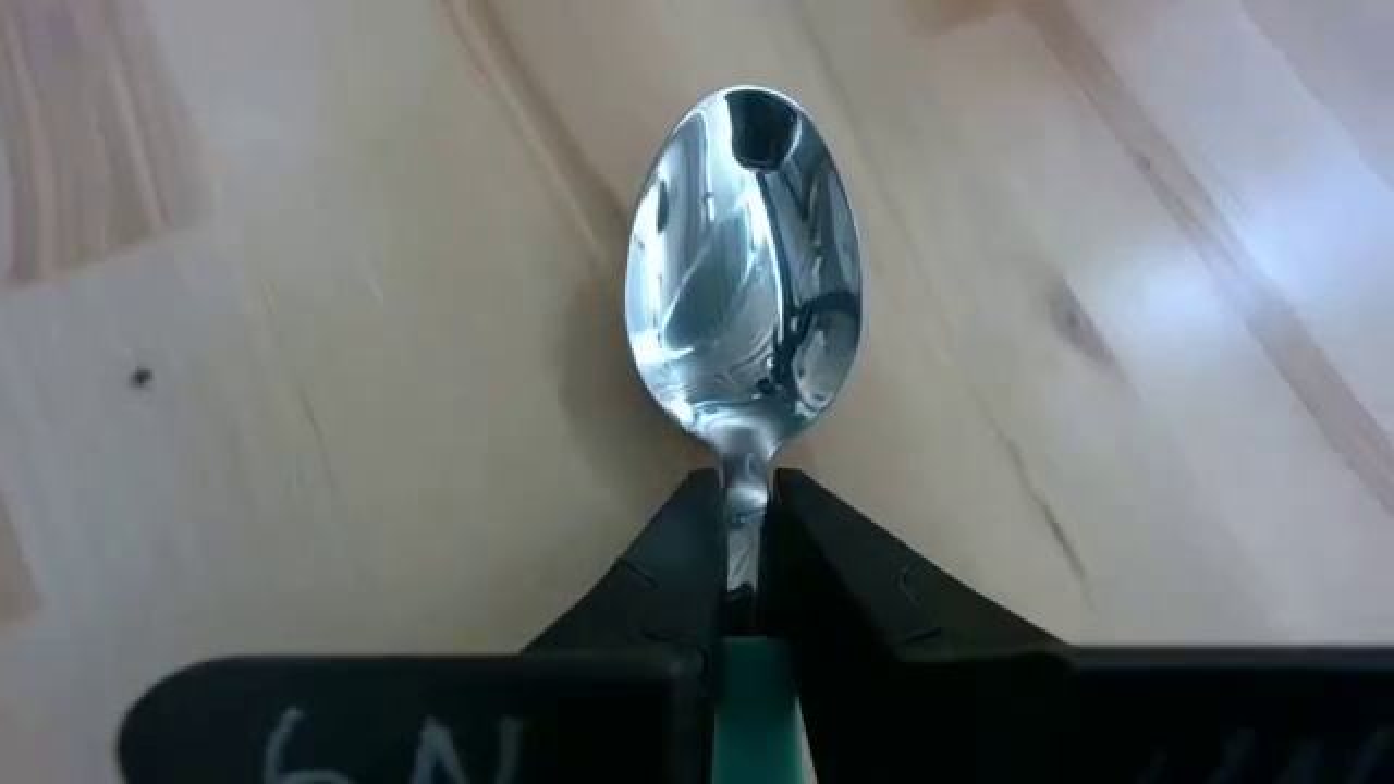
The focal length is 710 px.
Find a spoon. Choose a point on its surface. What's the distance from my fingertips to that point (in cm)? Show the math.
Where the fingertips would meet: pixel (760, 507), depth ≈ 10.9 cm
Spoon: pixel (743, 275), depth ≈ 10.9 cm
Ahead = object depth - fingertip depth = 10.9 - 10.9 = 0.0 cm
Right of the fingertips ≈ -0.3 cm
Down from the fingertips ≈ -3.6 cm
Straight-line distance = sqrt(ahead^2 + right^2 + down^2) = sqrt(0.0^2 + (-0.3)^2 + (-3.6)^2) = 3.6 cm
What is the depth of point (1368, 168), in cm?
15.9
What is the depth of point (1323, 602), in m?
0.128
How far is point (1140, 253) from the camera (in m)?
0.143
